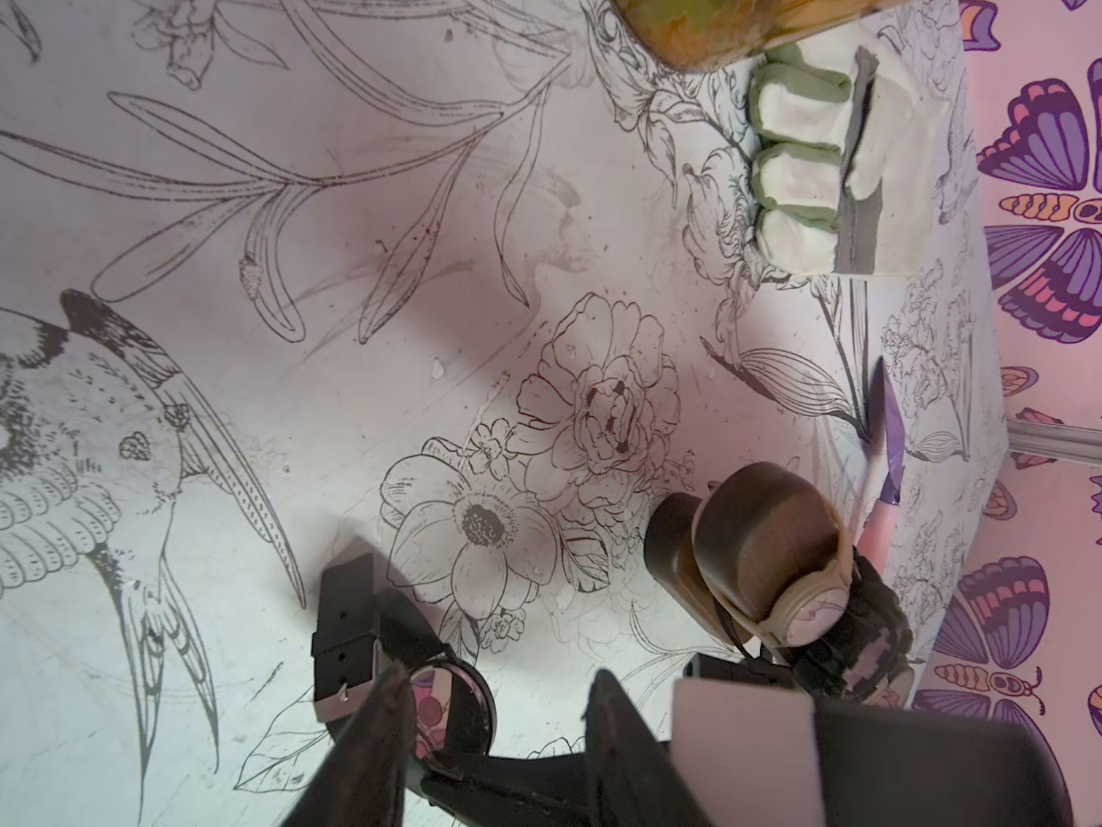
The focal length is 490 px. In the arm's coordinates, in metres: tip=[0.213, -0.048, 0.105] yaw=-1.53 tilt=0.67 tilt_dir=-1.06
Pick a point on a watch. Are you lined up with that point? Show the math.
Watch: pixel (348, 626)
Going straight down, the gripper lands at: (343, 529)
Offset right in the picture: about -0.007 m
Offset up in the picture: about -0.021 m
Picture right, in the arm's axes = (cos(yaw), sin(yaw)) = (cos(-1.53), sin(-1.53)) = (0.041, -0.999)
Picture up, in the arm's axes = (-sin(yaw), cos(yaw)) = (0.999, 0.041)
Move = offset right * picture right + offset up * picture up = -0.007 * (0.041, -0.999) + (-0.021) * (0.999, 0.041) = (-0.021, 0.006) m
New position = tip + move = (0.213, -0.048) + (-0.021, 0.006) = (0.192, -0.042) m
Distance to move = sqrt((-0.021)^2 + 0.006^2) = 0.022 m
Lined up (within 0.02 m)? 0.022 >= 0.02, so no
